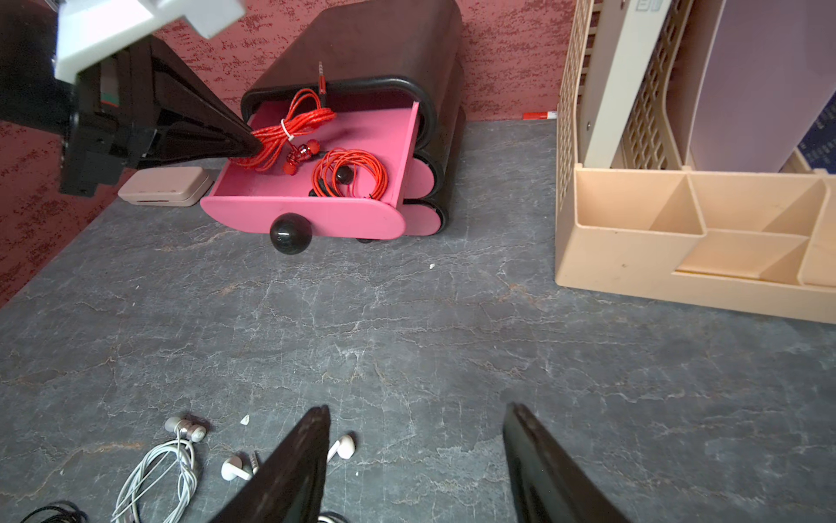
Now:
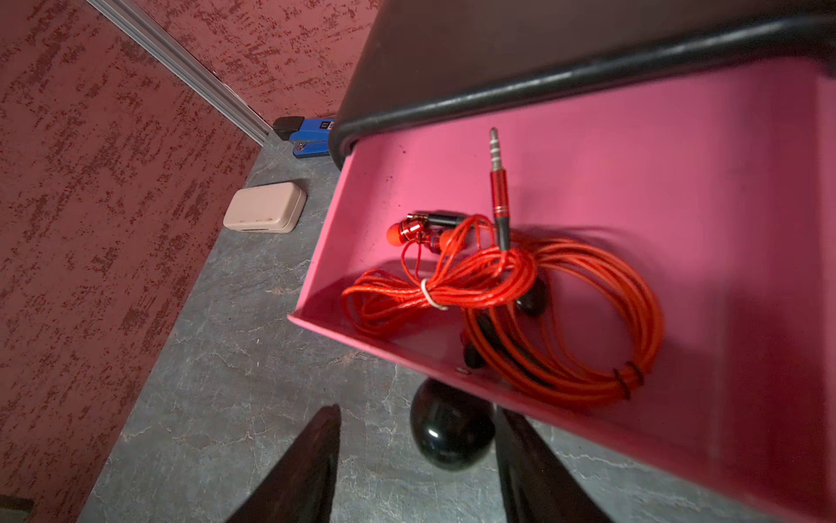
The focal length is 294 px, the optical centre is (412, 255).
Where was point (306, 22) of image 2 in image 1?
[239, 55]
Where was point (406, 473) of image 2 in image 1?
[261, 353]
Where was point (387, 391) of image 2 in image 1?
[257, 305]
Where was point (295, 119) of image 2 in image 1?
hidden
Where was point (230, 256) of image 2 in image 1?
[118, 224]
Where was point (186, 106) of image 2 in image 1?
hidden
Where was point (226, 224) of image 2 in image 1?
[121, 194]
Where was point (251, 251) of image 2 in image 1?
[144, 220]
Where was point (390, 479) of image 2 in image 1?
[247, 359]
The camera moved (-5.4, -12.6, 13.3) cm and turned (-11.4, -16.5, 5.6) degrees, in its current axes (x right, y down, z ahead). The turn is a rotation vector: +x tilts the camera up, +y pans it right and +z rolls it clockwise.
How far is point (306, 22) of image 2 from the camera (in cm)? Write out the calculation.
In image 1: (239, 55)
Lens distortion: small, but non-square pixels can throw off triangulation
Estimated depth ≈ 41.0 cm
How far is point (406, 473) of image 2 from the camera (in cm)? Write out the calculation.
In image 1: (261, 353)
Lens distortion: small, but non-square pixels can throw off triangulation
Estimated depth ≈ 24.3 cm
